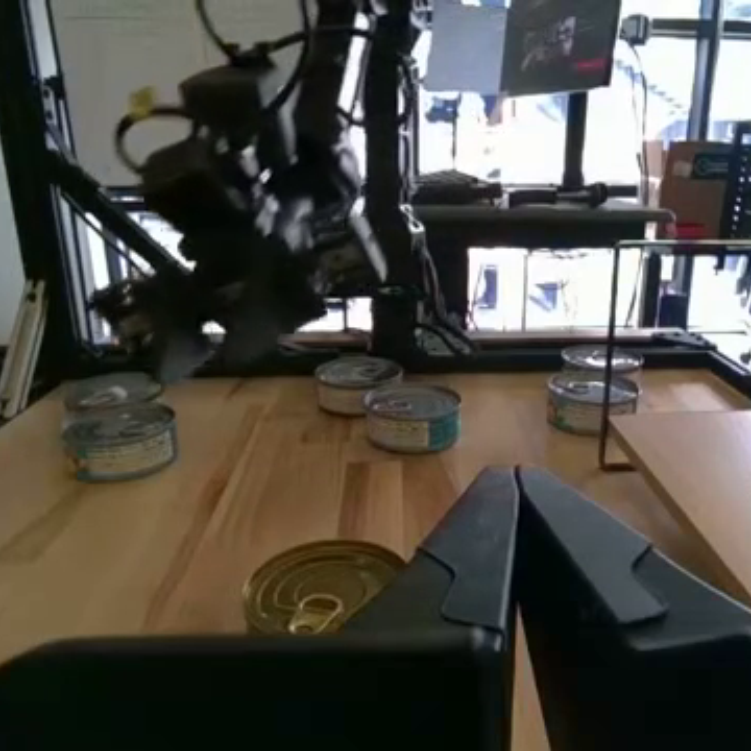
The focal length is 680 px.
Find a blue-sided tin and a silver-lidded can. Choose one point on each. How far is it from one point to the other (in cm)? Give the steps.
Blue-sided tin: pixel (122, 447), depth ≈ 51.5 cm
Silver-lidded can: pixel (414, 424), depth ≈ 56.9 cm
Difference in the image plane ≈ 22.0 cm
Depth difference = 56.9 − 51.5 = 5.4 cm
Distance = √(difference in the image plane² + depth difference²) = √(22.0² + 5.4²) = 22.7 cm
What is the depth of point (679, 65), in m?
3.391
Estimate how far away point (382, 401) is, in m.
0.610
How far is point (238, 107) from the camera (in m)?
0.417
